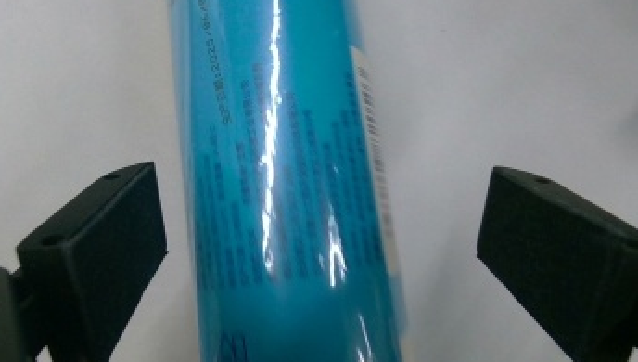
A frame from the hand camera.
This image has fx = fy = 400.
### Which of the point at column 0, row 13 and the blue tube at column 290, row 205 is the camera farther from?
My answer is the point at column 0, row 13.

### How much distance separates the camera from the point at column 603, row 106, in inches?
Looks like 6.6 in.

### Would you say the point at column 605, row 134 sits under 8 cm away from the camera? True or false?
False

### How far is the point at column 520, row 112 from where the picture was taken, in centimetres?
16.4 cm from the camera.

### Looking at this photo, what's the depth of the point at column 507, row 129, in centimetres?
The depth is 16.2 cm.

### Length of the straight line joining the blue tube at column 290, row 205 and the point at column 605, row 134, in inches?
Somewhere around 5.5 in.

